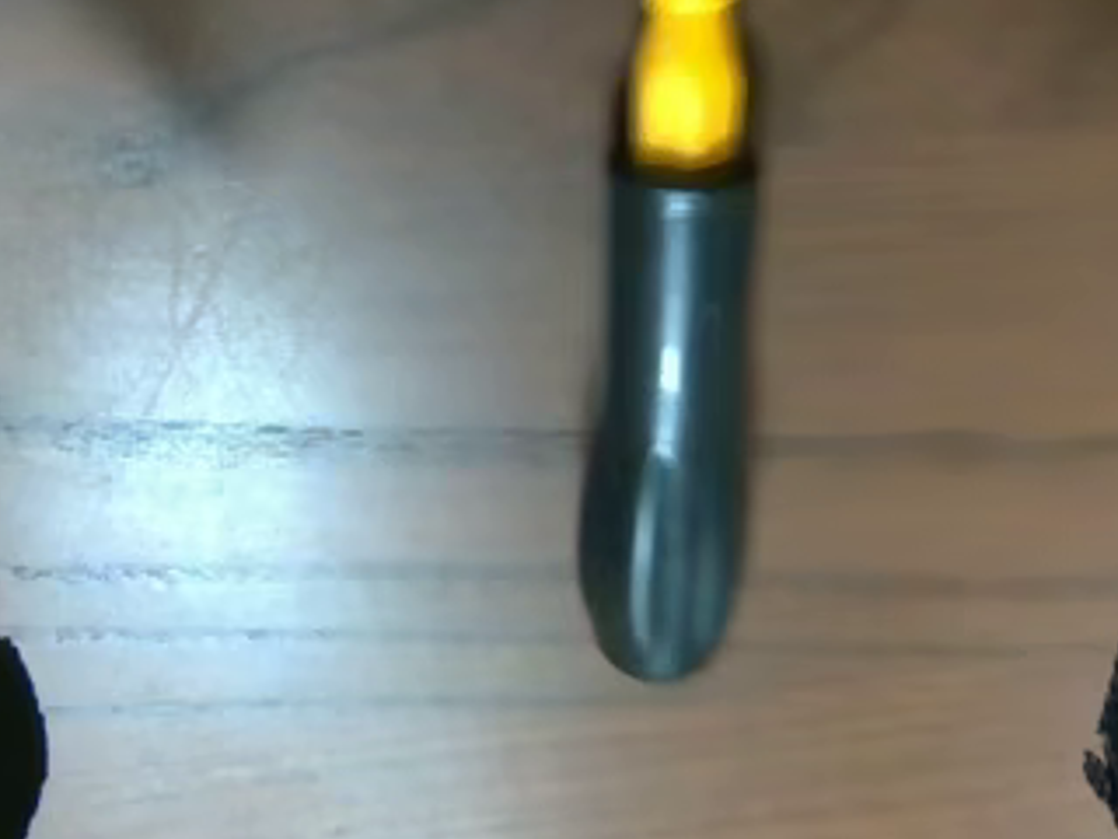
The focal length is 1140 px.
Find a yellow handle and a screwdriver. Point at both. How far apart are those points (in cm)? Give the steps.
Yellow handle: at (686, 85), depth ≈ 11.9 cm
Screwdriver: at (665, 484), depth ≈ 13.9 cm
Gap in the image plane ≈ 4.5 cm
Depth gap = 13.9 − 11.9 = 2.0 cm
Total distance = √(gap in the image plane² + depth gap²) = √(4.5² + 2.0²) = 4.9 cm
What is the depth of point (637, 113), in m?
0.124
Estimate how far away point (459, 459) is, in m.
0.154
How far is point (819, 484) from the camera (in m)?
0.164
